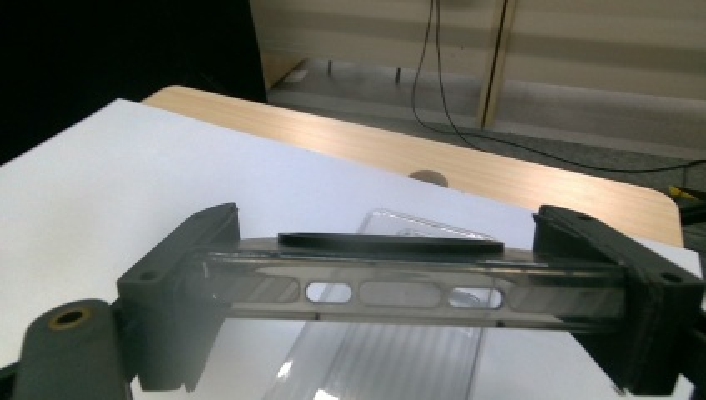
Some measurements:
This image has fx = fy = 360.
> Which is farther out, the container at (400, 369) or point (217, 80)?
point (217, 80)
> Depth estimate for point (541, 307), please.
around 7.0 centimeters
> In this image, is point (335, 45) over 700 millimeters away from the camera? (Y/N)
Y
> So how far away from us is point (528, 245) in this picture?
around 32.9 centimeters
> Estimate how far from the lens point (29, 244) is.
around 39.1 centimeters
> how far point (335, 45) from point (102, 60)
around 89.6 centimeters
